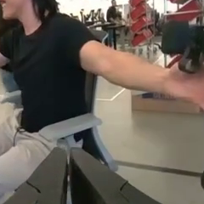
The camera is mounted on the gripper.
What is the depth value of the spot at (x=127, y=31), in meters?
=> 4.770 meters
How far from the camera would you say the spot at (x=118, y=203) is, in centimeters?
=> 6.4 centimeters
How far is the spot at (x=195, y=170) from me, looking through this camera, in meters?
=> 2.279 meters
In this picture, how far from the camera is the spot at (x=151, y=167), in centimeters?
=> 234.8 centimeters
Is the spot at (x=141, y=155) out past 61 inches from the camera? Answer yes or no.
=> Yes
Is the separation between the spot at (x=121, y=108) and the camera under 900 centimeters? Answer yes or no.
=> Yes
